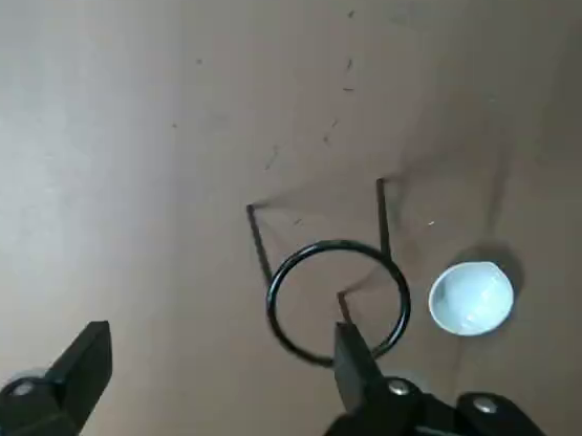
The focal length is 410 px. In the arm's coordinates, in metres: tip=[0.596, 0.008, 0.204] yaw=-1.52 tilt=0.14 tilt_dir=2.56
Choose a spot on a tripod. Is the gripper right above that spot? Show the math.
Tripod: pixel (338, 300)
Spot straight below the gripper: (258, 198)
Gap right in the picture ≈ 0.071 m
Gap up in the picture ≈ -0.094 m
Picture right, in the arm's axes = (cos(yaw), sin(yaw)) = (cos(-1.52), sin(-1.52)) = (0.051, -0.999)
Picture up, in the arm's axes = (-sin(yaw), cos(yaw)) = (0.999, 0.051)
Move = gap right × picture right + gap up × picture up = 0.071 × (0.051, -0.999) + (-0.094) × (0.999, 0.051) = (-0.090, -0.076) m
Target = tip + move = (0.596, 0.008) + (-0.090, -0.076) = (0.506, -0.068) m
Distance to move = √((-0.090)² + (-0.076)²) = 0.118 m
Lined up (within 0.02 m)? 0.118 ≥ 0.02, so no
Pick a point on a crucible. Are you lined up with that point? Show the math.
Crucible: pixel (471, 298)
Spot straight below the gripper: (258, 198)
Gap right in the picture ≈ 0.180 m
Gap up in the picture ≈ -0.081 m
Picture right, in the arm's axes = (cos(yaw), sin(yaw)) = (cos(-1.52), sin(-1.52)) = (0.051, -0.999)
Picture up, in the arm's axes = (-sin(yaw), cos(yaw)) = (0.999, 0.051)
Move = gap right × picture right + gap up × picture up = 0.180 × (0.051, -0.999) + (-0.081) × (0.999, 0.051) = (-0.072, -0.184) m
Target = tip + move = (0.596, 0.008) + (-0.072, -0.184) = (0.524, -0.176) m
Distance to move = √((-0.072)² + (-0.184)²) = 0.198 m
Lined up (within 0.02 m)? 0.198 ≥ 0.02, so no
